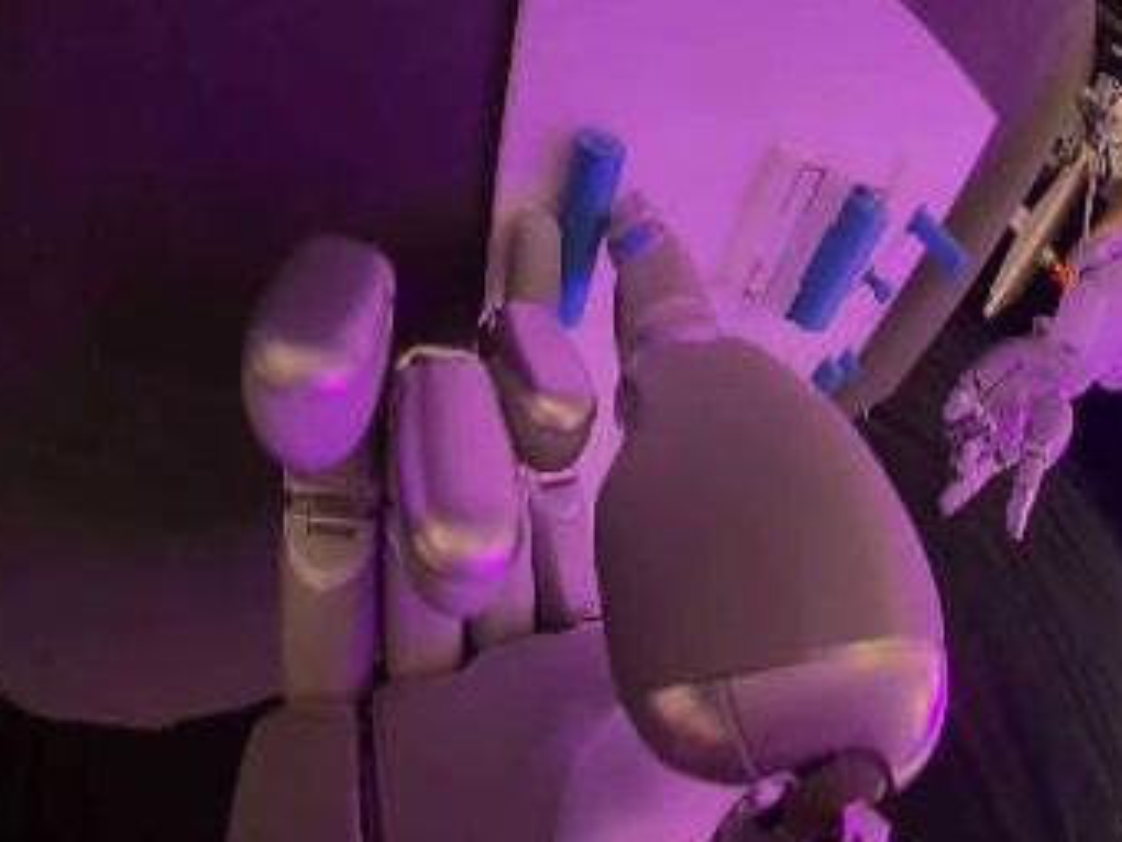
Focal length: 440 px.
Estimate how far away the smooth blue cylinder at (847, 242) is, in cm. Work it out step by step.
Physical size ≈ 6.3 cm
Endpoints: (804, 329), (872, 193)
Apparent size = √((872 - 804)² + (329 - 193)²) = 152 px
Distance = focal length · physical size / apparent size = 440 · 6.3 / 152 = 18.2 cm
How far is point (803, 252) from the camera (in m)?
0.19
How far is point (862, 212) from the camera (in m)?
0.17
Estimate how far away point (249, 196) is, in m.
0.08
